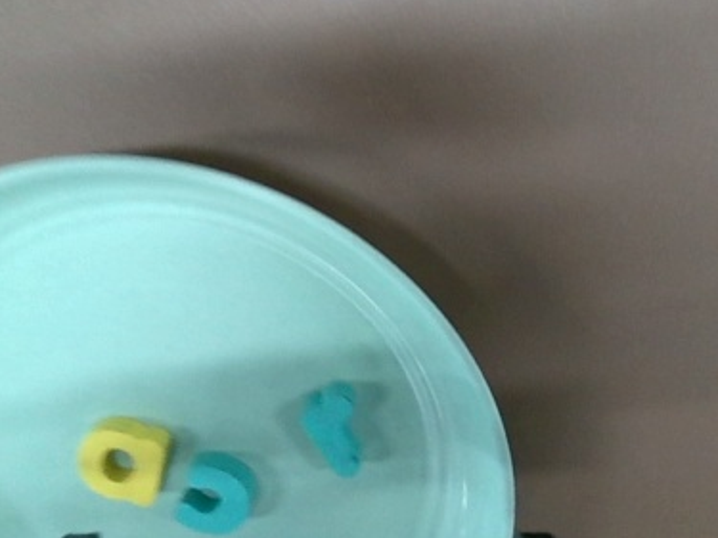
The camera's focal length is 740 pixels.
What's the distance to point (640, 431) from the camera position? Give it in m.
~0.216 m
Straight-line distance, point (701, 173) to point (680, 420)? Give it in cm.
~7.3 cm
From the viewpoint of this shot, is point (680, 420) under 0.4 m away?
yep
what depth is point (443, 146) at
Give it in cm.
~19.2 cm
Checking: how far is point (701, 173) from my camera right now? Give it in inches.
~7.5 in
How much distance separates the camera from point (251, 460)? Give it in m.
~0.220 m
